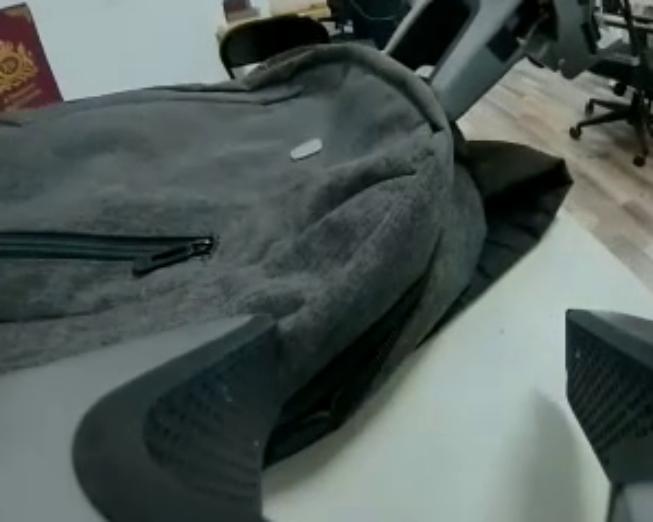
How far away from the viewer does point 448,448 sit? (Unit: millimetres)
114 mm
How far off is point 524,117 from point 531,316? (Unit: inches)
81.6 in
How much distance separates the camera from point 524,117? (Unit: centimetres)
164.8 cm
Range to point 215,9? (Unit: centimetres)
155.4 cm
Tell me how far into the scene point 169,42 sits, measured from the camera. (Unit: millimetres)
1023 mm
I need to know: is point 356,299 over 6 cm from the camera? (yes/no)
yes
